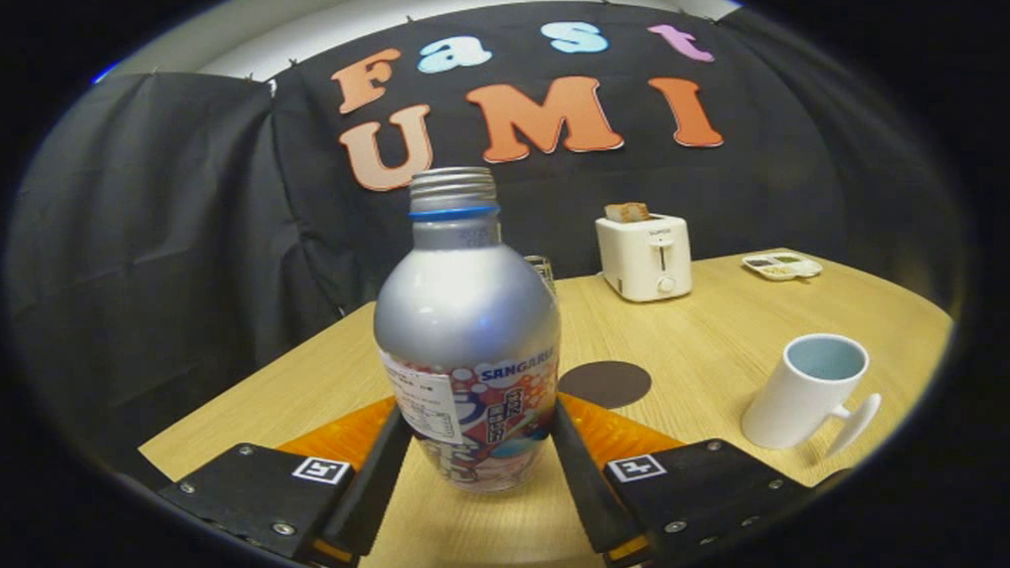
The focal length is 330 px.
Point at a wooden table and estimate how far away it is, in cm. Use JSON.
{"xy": [702, 332], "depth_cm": 35.9}
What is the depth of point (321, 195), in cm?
114.7
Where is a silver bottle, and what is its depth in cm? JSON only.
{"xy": [467, 312], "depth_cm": 8.9}
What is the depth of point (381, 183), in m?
1.047
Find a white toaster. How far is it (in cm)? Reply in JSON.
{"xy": [645, 257], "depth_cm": 48.6}
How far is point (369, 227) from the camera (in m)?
1.142
